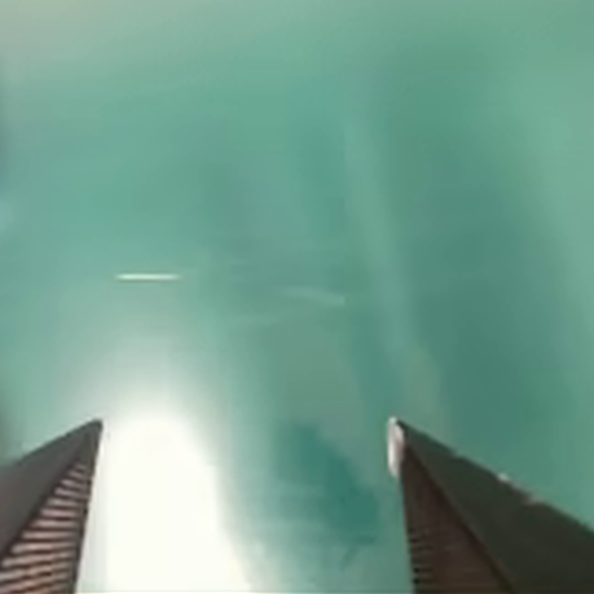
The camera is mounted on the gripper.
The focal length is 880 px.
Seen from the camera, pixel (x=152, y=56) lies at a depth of 18.1 in.
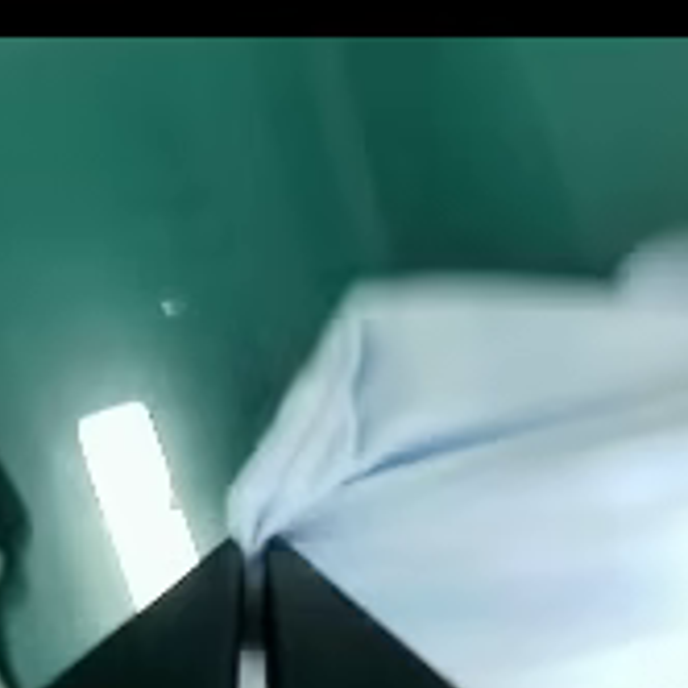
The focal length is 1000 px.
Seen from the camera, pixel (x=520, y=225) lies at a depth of 17.8 in.
